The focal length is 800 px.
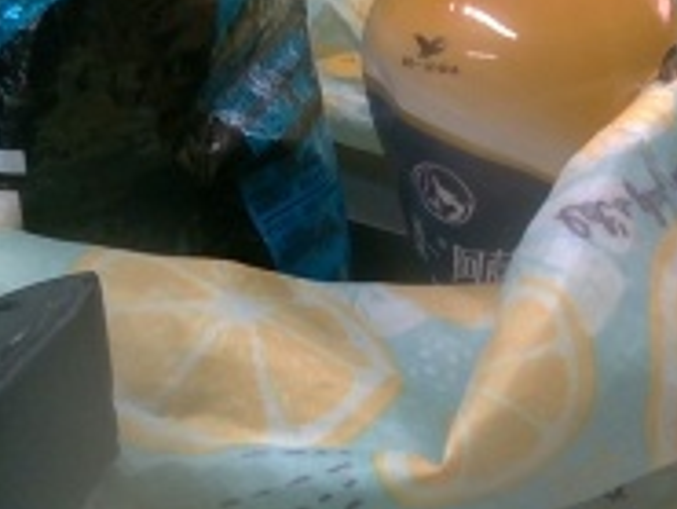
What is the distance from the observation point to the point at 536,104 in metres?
0.13

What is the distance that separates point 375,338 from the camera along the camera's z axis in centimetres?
11.0

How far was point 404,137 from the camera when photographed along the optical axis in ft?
0.47

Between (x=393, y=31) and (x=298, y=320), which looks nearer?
(x=298, y=320)

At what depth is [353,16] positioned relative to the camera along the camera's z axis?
0.26 meters

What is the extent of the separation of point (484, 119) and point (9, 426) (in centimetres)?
9.1

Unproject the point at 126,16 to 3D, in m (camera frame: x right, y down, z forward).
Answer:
(-0.030, -0.034, 0.117)

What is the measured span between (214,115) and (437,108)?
3.8cm

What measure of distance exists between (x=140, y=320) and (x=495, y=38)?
7.0 cm

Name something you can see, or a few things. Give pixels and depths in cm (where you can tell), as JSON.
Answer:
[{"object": "orange drink bottle", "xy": [521, 49], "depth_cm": 12.6}, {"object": "bag", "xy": [375, 415]}]

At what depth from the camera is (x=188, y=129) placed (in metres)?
0.14

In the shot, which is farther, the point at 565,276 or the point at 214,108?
the point at 214,108

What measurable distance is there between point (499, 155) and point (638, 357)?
48 millimetres

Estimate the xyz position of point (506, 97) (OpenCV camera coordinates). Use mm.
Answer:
(28, -26, 128)

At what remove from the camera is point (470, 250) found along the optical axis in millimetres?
149

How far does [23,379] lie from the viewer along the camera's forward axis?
2.61 inches

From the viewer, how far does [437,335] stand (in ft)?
0.36
